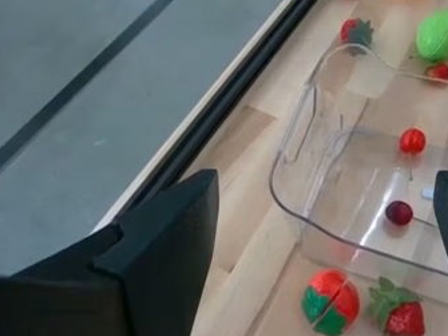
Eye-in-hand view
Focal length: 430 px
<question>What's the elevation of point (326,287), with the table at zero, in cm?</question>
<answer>~3.6 cm</answer>
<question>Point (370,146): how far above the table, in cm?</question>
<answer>~0.0 cm</answer>
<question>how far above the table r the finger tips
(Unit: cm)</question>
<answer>~27.4 cm</answer>
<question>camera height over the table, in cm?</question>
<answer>~37.4 cm</answer>
